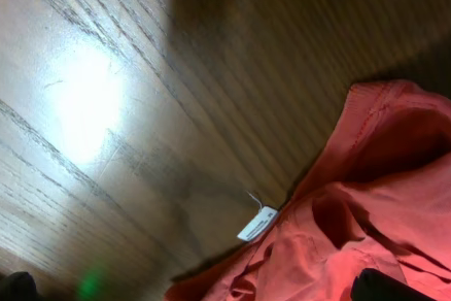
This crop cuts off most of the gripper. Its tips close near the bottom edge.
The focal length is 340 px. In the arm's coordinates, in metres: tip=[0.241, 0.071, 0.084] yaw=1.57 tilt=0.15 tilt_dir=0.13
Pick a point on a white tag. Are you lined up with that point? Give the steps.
White tag: pixel (267, 214)
Where the gripper would land: (190, 128)
Error right in the picture ≈ 0.048 m
Error up in the picture ≈ -0.061 m
Picture right, in the arm's axes = (cos(yaw), sin(yaw)) = (cos(1.57), sin(1.57)) = (0.001, 1.000)
Picture up, in the arm's axes = (-sin(yaw), cos(yaw)) = (-1.000, 0.001)
Move = error right × picture right + error up × picture up = 0.048 × (0.001, 1.000) + (-0.061) × (-1.000, 0.001) = (0.061, 0.048) m
New position = tip + move = (0.241, 0.071) + (0.061, 0.048) = (0.302, 0.119) m
Distance to move = √(0.061² + 0.048²) = 0.078 m
Lined up (within 0.02 m)? 0.078 ≥ 0.02, so no
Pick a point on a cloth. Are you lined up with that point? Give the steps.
Cloth: pixel (402, 208)
Where the gripper would land: (190, 128)
Error right in the picture ≈ 0.110 m
Error up in the picture ≈ -0.033 m
Picture right, in the arm's axes = (cos(yaw), sin(yaw)) = (cos(1.57), sin(1.57)) = (0.001, 1.000)
Picture up, in the arm's axes = (-sin(yaw), cos(yaw)) = (-1.000, 0.001)
Move = error right × picture right + error up × picture up = 0.110 × (0.001, 1.000) + (-0.033) × (-1.000, 0.001) = (0.033, 0.110) m
New position = tip + move = (0.241, 0.071) + (0.033, 0.110) = (0.274, 0.181) m
Distance to move = √(0.033² + 0.110²) = 0.115 m
Lined up (within 0.02 m)? 0.115 ≥ 0.02, so no
